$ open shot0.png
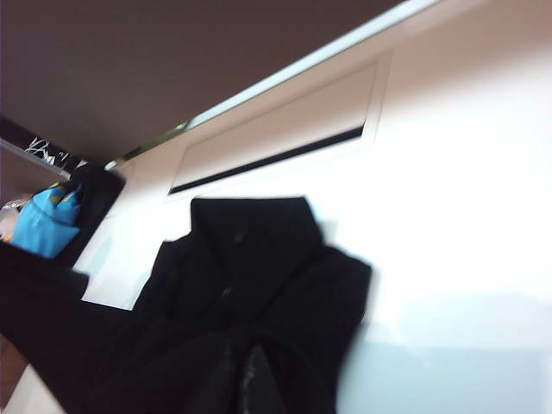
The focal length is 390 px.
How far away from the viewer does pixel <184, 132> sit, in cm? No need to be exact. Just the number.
72
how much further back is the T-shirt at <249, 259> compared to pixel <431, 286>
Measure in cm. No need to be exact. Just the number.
13
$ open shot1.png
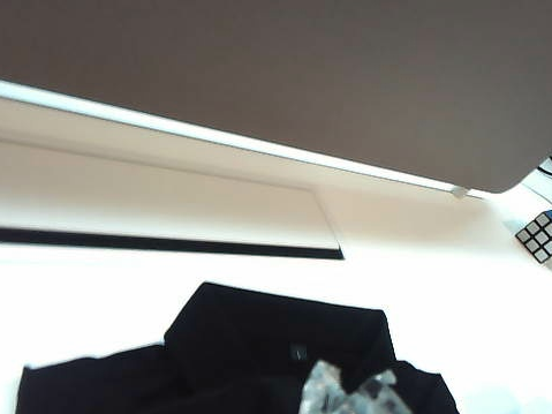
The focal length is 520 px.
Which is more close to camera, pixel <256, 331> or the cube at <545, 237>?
pixel <256, 331>
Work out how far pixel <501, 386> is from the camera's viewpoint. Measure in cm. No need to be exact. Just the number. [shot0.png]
20
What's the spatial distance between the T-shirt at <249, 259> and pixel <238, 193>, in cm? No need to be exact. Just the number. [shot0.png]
12
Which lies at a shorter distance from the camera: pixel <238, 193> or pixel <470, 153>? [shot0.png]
pixel <470, 153>
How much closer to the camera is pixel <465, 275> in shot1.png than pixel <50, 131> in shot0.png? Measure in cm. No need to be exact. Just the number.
17
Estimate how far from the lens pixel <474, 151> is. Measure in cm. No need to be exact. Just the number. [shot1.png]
68
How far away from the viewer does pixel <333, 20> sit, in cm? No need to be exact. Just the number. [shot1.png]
45
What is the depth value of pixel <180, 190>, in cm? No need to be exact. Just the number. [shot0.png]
61
